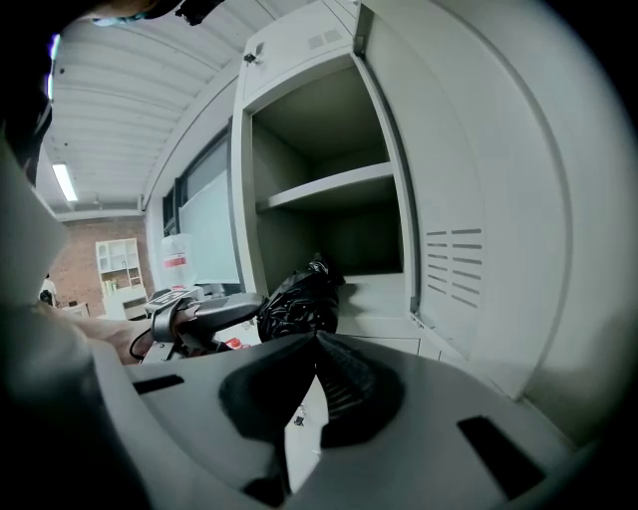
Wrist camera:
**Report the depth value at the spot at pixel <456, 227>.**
9.4 cm

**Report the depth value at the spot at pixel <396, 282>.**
30.1 cm

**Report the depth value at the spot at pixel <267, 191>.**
30.7 cm

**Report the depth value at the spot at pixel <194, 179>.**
174.8 cm

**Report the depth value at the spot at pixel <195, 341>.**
12.3 cm

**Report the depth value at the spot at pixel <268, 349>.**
7.5 cm

